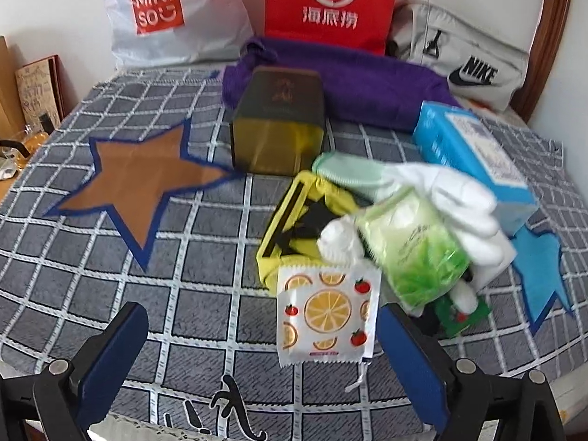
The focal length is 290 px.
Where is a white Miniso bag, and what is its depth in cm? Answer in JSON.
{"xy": [164, 0], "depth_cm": 31.6}
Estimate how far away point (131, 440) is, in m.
0.128
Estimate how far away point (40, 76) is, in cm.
53.0
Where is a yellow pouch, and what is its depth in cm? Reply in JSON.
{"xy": [301, 222], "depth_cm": 20.8}
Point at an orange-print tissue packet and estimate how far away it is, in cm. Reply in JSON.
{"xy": [327, 315], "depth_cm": 16.4}
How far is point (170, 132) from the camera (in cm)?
30.6
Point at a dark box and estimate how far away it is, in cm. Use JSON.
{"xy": [280, 118], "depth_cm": 22.3}
